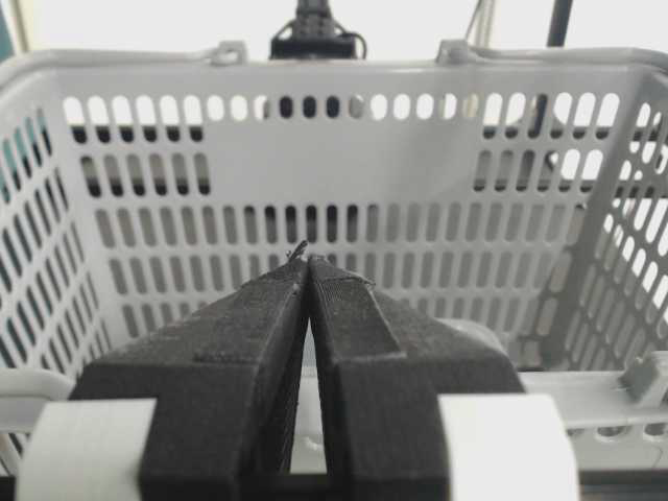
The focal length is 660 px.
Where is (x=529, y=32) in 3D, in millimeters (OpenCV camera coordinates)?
(270, -277, 859)

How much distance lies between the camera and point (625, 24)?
0.847 m

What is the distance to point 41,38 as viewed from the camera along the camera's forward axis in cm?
87.7

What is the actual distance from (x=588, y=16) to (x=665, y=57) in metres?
0.519

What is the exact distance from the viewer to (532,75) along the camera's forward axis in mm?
386

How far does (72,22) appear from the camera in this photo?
866 millimetres

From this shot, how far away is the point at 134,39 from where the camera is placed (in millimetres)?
874

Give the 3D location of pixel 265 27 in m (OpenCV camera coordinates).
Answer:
(-0.072, -0.280, 0.851)

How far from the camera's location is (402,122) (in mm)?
411

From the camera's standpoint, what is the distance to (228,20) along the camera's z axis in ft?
2.789

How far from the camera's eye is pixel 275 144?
1.356 ft

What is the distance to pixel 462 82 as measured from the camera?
386mm

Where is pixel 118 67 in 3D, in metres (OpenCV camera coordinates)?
(-0.113, -0.099, 0.368)

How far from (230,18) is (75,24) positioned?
207mm
